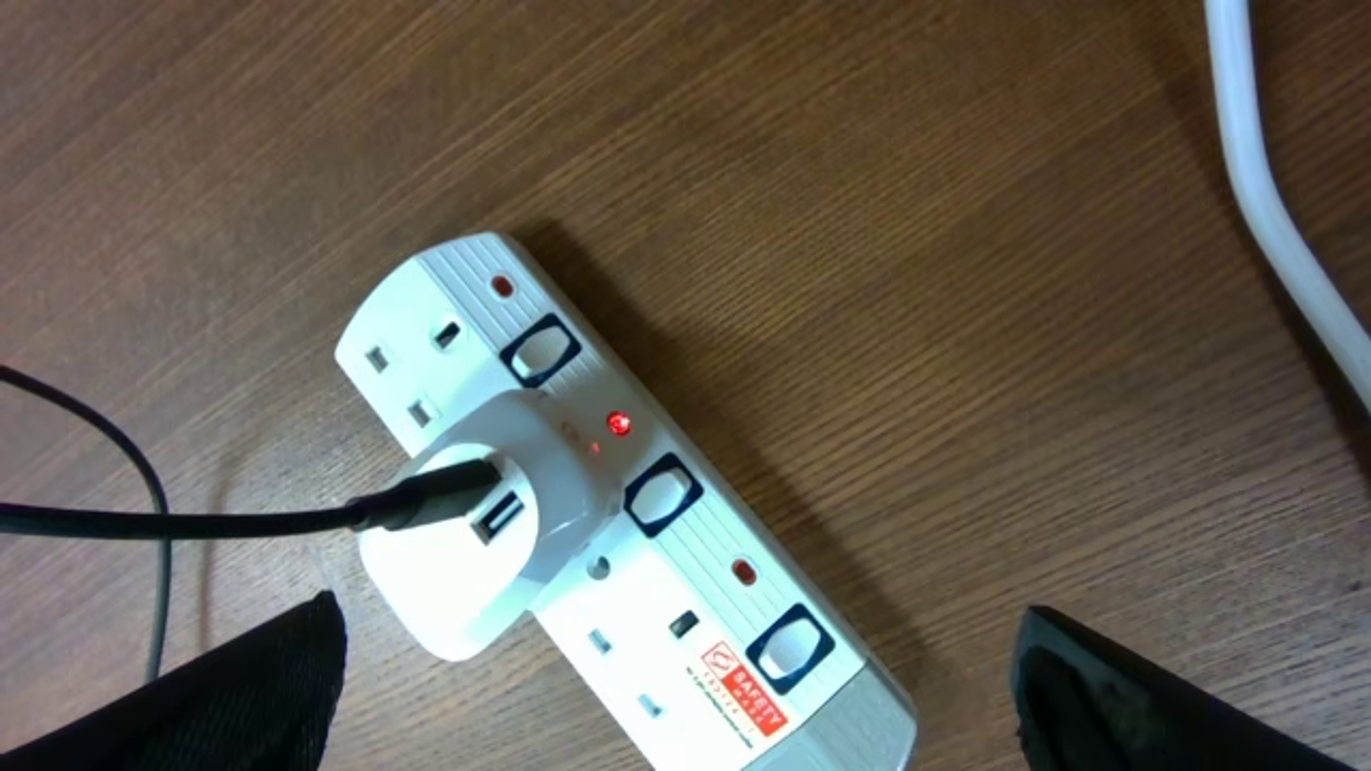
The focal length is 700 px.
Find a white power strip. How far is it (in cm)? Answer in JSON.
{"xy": [731, 671], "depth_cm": 18.8}
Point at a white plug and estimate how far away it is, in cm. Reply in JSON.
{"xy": [468, 566], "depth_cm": 16.9}
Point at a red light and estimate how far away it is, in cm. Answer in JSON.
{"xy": [622, 425], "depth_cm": 19.9}
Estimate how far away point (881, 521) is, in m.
0.201
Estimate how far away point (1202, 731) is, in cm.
6.2
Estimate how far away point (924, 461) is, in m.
0.198
